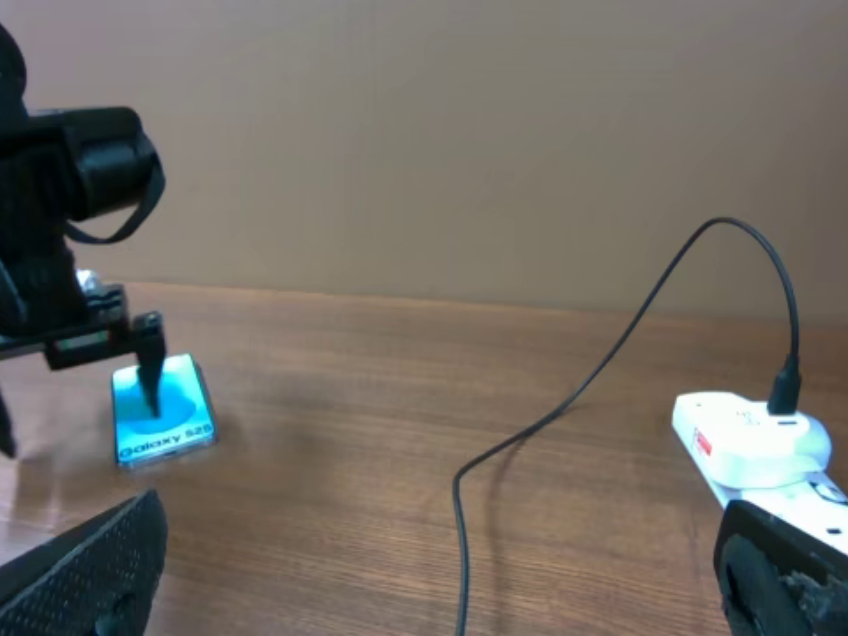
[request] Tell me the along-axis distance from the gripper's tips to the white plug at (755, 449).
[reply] 186 millimetres.
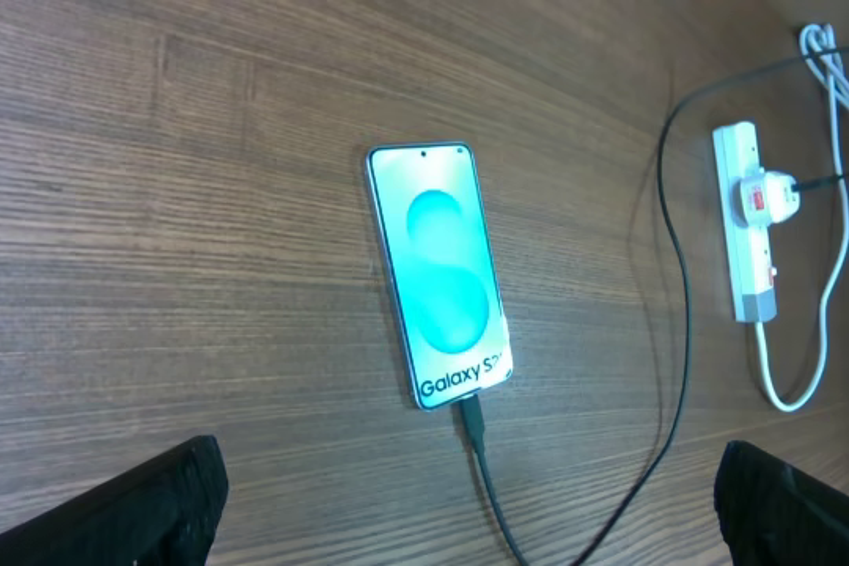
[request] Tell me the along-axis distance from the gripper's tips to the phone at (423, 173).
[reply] 212 millimetres.
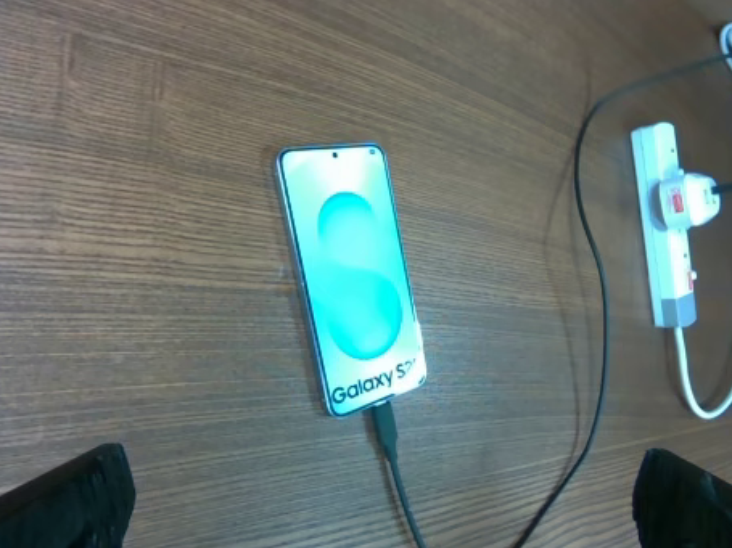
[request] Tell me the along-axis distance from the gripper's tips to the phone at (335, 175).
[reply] 212 millimetres.
